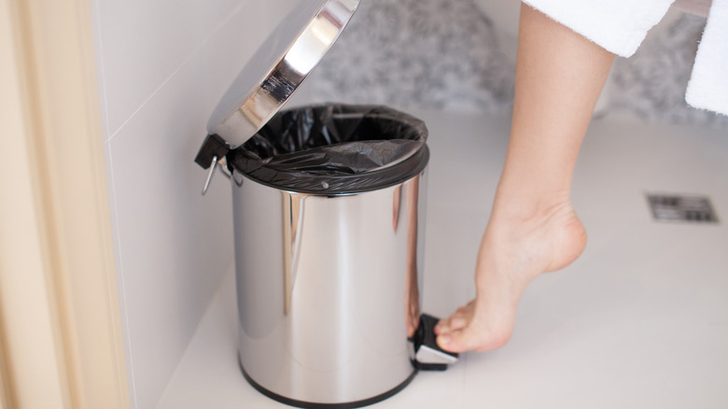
Give the depth of the metal drain cover at pixel <681, 208> relative to the camera.
[a] 159 cm [b] 663 cm [c] 325 cm
[a] 159 cm
The plastic bag liner at pixel <335, 148> — depth?
[a] 244 cm [b] 521 cm [c] 114 cm [d] 53 cm
[c] 114 cm
Which is nearest the camera out of the spot at <717, 23> and the spot at <651, 157>?
[a] the spot at <651, 157> [b] the spot at <717, 23>
[b] the spot at <717, 23>
The spot at <457, 175> or the spot at <360, 258>, farther from camera?
[a] the spot at <457, 175> [b] the spot at <360, 258>
[a] the spot at <457, 175>
Can you estimate how far the metal drain cover at pixel <681, 208> is from the plastic bag liner at pixel <335, 148>?
[a] 44 cm [b] 65 cm
[b] 65 cm
So how far is the spot at <457, 175> from the spot at <651, 157>?
[a] 17 cm [b] 57 cm [c] 31 cm
[c] 31 cm
